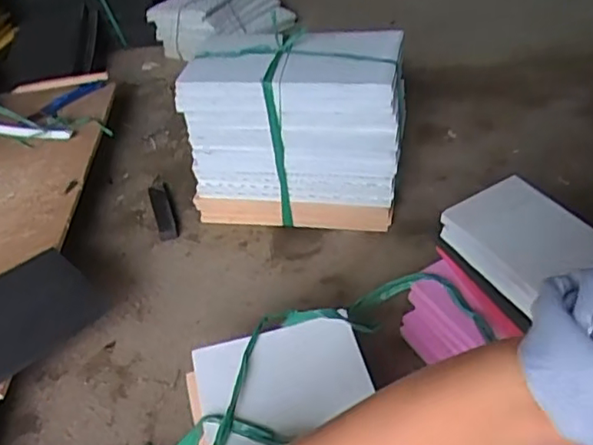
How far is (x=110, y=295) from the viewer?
0.797 metres

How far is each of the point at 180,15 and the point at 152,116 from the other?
26.9 centimetres

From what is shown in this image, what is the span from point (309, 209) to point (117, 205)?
32.4 centimetres

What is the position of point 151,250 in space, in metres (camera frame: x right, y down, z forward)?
(-0.211, 0.041, 0.895)

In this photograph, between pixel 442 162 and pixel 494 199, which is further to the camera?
pixel 442 162

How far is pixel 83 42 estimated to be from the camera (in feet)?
4.578

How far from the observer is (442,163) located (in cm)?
100.6

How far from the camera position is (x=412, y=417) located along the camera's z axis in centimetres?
32.1

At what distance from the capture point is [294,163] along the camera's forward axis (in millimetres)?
855

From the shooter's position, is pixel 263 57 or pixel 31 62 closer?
pixel 263 57

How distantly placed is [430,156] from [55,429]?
688mm

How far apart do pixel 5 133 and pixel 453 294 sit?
2.593ft

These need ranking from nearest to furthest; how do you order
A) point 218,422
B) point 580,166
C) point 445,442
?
point 445,442
point 218,422
point 580,166

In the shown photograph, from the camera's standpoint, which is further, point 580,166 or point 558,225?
point 580,166

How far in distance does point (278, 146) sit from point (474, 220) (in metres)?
0.294

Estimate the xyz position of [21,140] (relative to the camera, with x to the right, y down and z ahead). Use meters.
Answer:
(-0.461, -0.137, 1.032)

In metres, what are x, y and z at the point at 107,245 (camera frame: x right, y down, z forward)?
(-0.281, 0.035, 0.913)

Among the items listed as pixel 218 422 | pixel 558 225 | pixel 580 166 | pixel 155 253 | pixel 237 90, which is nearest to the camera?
pixel 218 422

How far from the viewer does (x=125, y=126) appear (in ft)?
3.821

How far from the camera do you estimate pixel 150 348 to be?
75.3 cm

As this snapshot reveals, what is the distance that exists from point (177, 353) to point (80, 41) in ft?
3.054

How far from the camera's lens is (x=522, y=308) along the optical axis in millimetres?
624

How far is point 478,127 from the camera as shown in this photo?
3.606 feet
